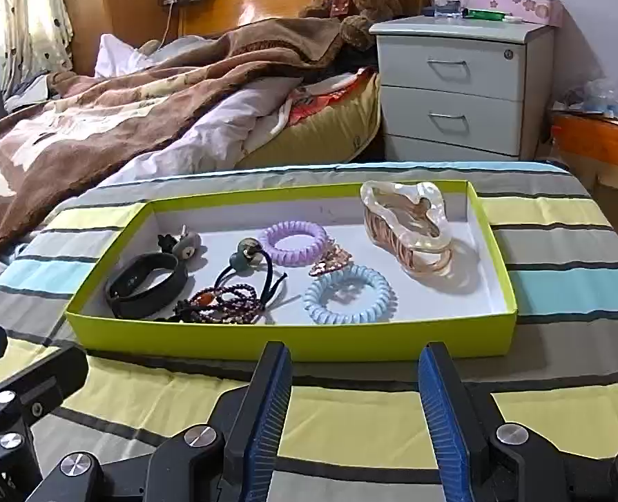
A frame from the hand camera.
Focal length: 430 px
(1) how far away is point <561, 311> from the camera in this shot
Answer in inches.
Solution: Approximately 9 inches.
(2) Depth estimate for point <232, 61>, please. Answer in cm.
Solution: 107 centimetres, roughly.
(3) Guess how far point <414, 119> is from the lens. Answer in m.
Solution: 1.04 metres or so.
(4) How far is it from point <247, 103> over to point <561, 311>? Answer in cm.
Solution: I'd say 79 centimetres.
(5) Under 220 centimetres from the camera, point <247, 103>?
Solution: yes
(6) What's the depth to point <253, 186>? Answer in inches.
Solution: About 17 inches.
